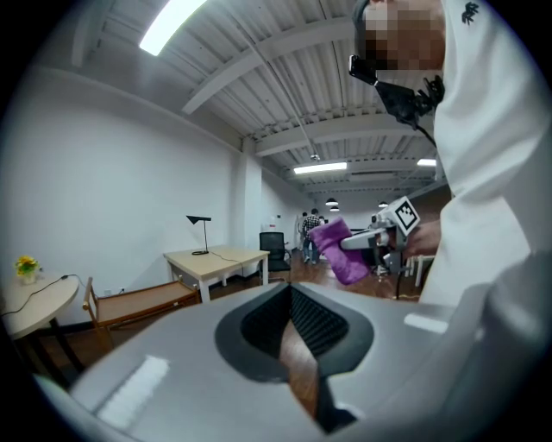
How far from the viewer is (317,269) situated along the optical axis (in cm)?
263.3

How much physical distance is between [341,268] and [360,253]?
5.4 cm

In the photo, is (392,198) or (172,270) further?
(392,198)

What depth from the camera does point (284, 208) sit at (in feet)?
12.192

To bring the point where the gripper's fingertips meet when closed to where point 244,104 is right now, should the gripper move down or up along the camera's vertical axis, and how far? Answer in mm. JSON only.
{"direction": "up", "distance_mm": 1690}

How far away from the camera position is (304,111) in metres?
1.581

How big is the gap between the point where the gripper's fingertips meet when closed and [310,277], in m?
2.470

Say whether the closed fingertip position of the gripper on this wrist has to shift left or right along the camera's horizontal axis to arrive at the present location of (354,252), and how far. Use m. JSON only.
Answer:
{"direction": "right", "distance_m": 0.160}

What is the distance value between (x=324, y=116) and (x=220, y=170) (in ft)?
6.059

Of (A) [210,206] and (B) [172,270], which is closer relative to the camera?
(B) [172,270]

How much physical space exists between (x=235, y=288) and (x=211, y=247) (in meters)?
0.742

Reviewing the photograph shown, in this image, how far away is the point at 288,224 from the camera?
393.0cm

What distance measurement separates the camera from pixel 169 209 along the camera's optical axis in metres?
1.277

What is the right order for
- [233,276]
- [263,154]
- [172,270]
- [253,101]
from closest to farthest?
[172,270], [253,101], [233,276], [263,154]

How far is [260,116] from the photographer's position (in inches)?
67.44

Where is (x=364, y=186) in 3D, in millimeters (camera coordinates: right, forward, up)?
(2980, 3904, 1122)

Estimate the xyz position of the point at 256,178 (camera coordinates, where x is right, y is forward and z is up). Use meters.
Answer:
(-0.386, 2.368, 0.779)

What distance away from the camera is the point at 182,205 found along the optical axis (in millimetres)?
1421

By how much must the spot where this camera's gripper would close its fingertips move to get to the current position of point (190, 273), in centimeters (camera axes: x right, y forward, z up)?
(-70.5, 77.9, -37.7)

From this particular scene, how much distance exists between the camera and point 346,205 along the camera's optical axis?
453.2cm

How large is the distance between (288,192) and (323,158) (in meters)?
1.461

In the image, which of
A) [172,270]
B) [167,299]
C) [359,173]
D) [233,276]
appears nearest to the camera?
[167,299]

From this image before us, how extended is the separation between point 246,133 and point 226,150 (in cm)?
51.8

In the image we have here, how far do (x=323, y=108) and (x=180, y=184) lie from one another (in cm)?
220.2

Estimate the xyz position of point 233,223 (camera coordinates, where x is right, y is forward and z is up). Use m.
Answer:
(-0.752, 2.167, -0.060)

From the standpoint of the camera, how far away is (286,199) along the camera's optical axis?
3.872 metres
